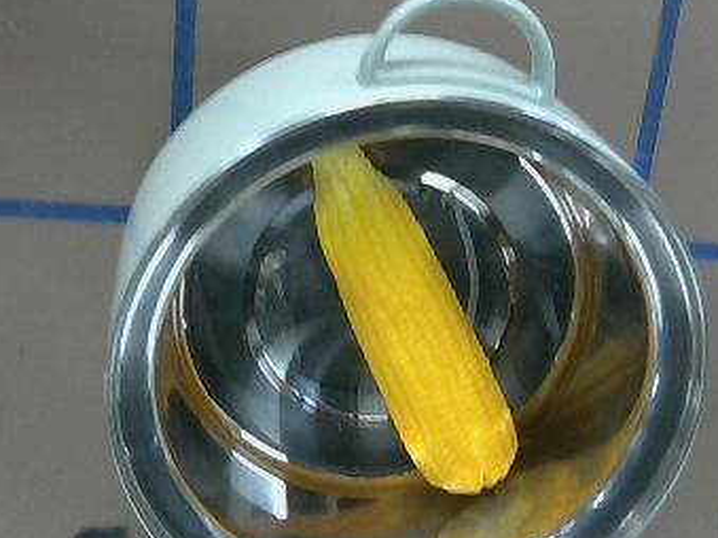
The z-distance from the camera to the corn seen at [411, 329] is 43 cm.
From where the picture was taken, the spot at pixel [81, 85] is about 46 cm away.
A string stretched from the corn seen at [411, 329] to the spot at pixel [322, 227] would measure 6 cm.
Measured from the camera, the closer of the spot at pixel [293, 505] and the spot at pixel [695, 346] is the spot at pixel [695, 346].
